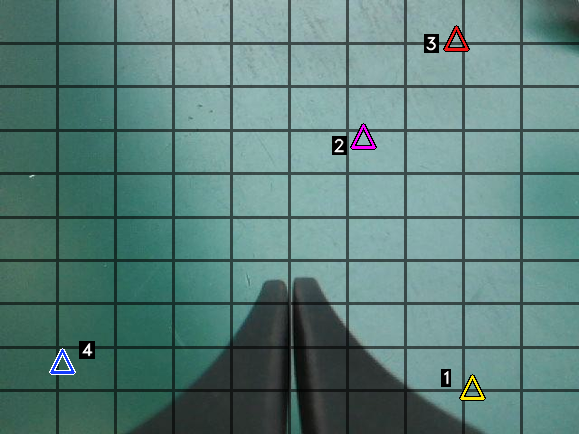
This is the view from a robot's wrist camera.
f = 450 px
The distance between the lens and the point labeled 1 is 264 mm.
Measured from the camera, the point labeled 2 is 347 mm away.
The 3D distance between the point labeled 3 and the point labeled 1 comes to 283 mm.
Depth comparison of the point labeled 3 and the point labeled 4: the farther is the point labeled 3.
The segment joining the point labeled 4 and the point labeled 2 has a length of 254 mm.
